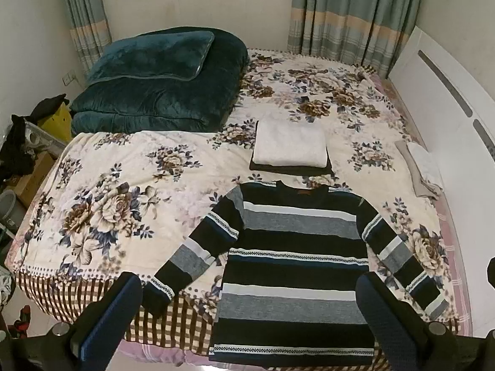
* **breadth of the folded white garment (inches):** 10
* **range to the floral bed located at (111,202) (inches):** 33
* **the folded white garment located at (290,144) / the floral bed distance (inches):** 27
